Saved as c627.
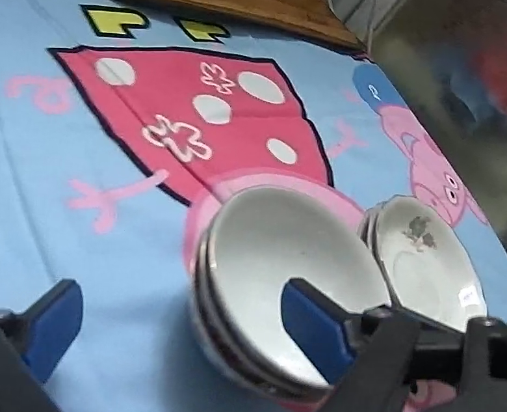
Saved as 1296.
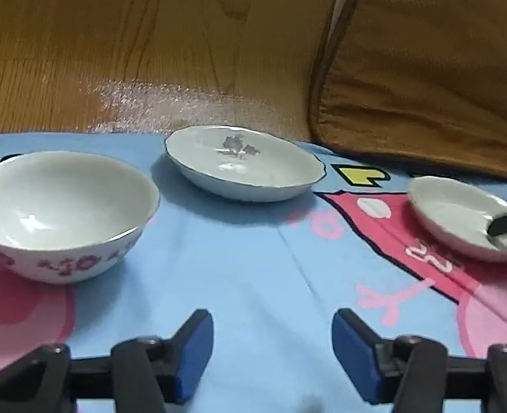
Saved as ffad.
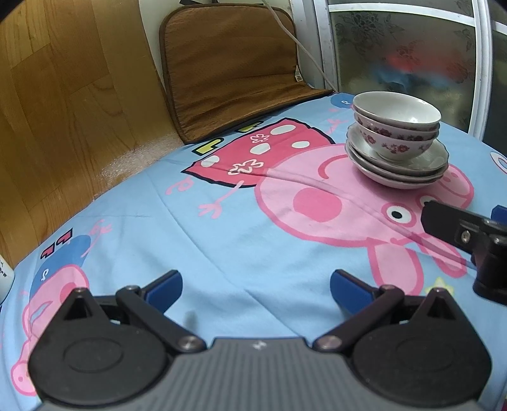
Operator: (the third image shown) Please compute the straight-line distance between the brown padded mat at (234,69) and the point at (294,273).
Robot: 0.470 metres
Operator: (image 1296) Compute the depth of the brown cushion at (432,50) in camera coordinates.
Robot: 0.461 metres
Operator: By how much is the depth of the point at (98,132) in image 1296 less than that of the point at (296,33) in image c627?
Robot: 0.118 metres
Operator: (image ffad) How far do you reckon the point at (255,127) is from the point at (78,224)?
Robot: 0.339 metres
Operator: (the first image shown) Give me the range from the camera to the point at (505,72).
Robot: 0.579 metres
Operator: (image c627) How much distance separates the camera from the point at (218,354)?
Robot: 0.176 metres
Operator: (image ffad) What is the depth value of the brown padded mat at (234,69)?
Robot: 0.446 metres
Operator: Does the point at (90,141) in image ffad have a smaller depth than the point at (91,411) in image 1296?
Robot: no
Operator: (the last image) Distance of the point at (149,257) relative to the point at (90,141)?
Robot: 0.311 metres
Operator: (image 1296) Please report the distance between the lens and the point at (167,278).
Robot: 0.208 metres
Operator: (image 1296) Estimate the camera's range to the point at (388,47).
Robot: 0.446 metres
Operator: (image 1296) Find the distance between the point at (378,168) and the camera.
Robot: 0.404 metres
